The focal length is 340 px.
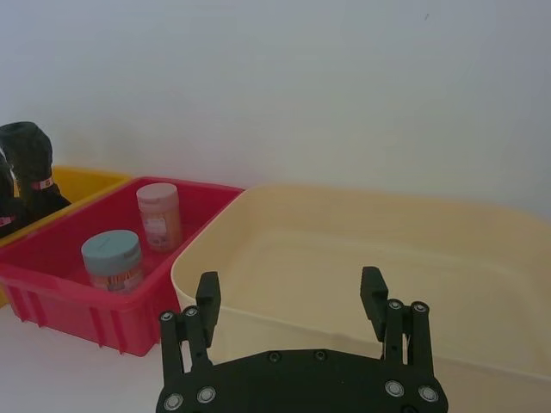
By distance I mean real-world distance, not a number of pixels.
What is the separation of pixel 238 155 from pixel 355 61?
0.195 m

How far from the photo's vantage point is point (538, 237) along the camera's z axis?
0.377 meters

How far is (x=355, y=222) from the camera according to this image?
451 mm

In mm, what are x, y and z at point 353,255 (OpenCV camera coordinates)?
(100, 64, 444)

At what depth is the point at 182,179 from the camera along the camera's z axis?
51.6 cm

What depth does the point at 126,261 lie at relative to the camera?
306 mm

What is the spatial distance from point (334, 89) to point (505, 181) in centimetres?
22.8

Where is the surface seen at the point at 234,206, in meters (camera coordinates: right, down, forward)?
(-0.052, -0.001, 0.416)

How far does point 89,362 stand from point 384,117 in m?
0.391

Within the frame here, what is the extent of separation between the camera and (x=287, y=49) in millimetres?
394

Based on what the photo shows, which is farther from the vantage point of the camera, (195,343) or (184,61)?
(184,61)

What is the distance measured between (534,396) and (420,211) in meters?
0.253

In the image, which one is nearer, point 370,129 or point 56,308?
point 56,308

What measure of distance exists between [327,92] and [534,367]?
1.117 ft

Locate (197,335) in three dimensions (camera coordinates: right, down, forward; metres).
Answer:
(-0.033, 0.053, 0.139)

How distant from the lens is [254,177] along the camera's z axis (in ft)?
1.586

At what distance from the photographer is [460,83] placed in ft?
1.172

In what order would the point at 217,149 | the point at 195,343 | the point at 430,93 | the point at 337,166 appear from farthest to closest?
the point at 217,149 → the point at 337,166 → the point at 430,93 → the point at 195,343

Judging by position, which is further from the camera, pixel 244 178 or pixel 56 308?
pixel 244 178

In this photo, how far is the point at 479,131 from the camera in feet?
1.226

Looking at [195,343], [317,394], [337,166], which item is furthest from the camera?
[337,166]

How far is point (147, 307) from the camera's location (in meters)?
0.280

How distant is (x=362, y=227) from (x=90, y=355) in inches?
13.24
